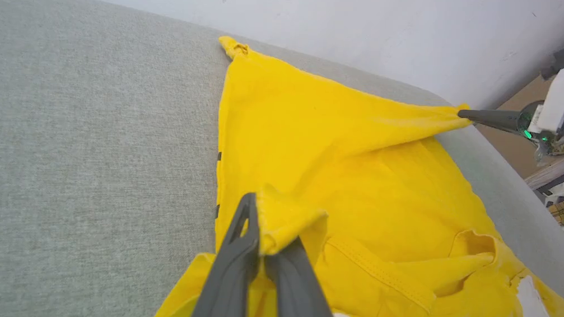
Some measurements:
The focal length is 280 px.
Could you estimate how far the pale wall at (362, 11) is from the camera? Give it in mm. 588 millimetres from the camera.
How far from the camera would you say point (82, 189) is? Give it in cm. Depth: 14.7 centimetres.
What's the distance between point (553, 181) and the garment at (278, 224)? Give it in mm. Roughly 1459 millimetres in a straight line.
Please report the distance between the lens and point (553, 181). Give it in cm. Maybe 108.0 centimetres.
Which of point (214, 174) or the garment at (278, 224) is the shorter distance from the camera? Looks like the garment at (278, 224).
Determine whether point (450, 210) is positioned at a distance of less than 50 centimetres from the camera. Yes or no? Yes.
